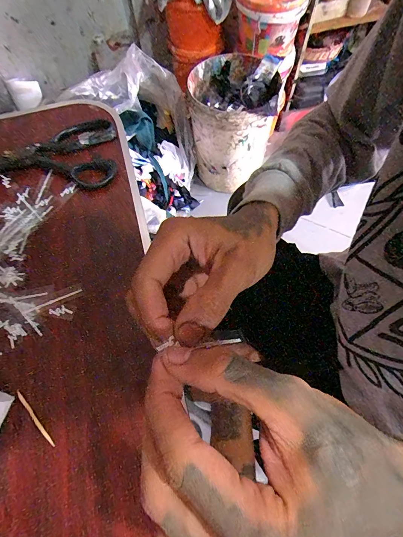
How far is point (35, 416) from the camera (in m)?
0.242
